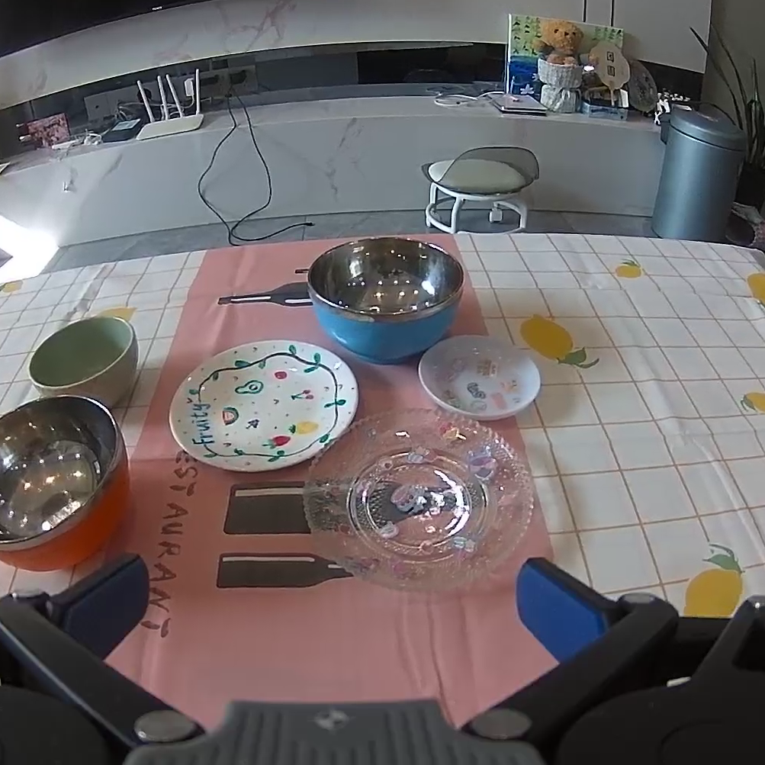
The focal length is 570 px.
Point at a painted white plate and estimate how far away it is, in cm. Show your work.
Location: (266, 403)
Endpoints: (169, 418), (358, 394)
Span in pixels = √((358 − 169)² + (418 − 394)²) = 191 px
True span ≈ 14.7 cm
Distance from the camera = focal length × true span ÷ span in pixels = 570 × 14.7 ÷ 191 = 43.9 cm
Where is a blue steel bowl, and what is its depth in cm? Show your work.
Location: (384, 297)
Endpoints: (306, 284), (455, 313)
Span in pixels = √((455 − 306)² + (313 − 284)²) = 152 px
True span ≈ 12.2 cm
Distance from the camera = focal length × true span ÷ span in pixels = 570 × 12.2 ÷ 152 = 45.8 cm
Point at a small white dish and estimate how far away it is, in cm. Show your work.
Location: (480, 377)
Endpoints: (418, 367), (541, 388)
Span in pixels = √((541 − 418)² + (388 − 367)²) = 125 px
True span ≈ 9.9 cm
Distance from the camera = focal length × true span ÷ span in pixels = 570 × 9.9 ÷ 125 = 45.1 cm
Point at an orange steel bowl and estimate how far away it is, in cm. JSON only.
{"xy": [40, 483], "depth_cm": 35.6}
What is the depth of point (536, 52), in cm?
140.7
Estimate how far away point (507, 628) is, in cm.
30.1
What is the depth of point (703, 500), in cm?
34.7
